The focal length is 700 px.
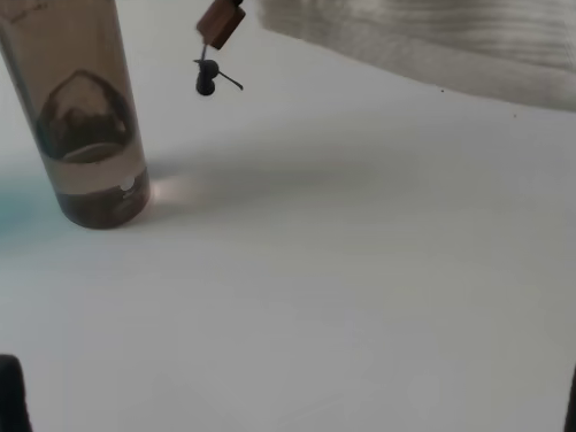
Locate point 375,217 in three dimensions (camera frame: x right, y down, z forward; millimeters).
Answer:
(60, 1, 480)

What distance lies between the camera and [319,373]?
0.40m

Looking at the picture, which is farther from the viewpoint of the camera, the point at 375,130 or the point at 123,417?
the point at 375,130

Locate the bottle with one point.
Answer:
(70, 91)

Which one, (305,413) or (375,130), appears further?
(375,130)

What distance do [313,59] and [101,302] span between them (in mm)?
282

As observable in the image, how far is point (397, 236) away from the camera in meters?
0.47

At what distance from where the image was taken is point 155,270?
0.44 m

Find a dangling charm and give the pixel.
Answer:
(212,44)

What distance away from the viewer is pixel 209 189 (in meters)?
0.49

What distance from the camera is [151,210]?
1.556 ft

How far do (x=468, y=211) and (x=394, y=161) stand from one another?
6.5 cm

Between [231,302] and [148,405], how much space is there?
0.257 ft

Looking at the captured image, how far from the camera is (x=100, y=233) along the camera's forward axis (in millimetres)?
460

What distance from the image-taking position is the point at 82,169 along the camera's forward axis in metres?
0.43

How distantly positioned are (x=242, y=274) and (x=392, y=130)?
0.578 ft

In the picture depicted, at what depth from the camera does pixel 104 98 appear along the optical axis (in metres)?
0.40

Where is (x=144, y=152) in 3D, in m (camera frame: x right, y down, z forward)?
(-0.095, -0.042, 0.461)
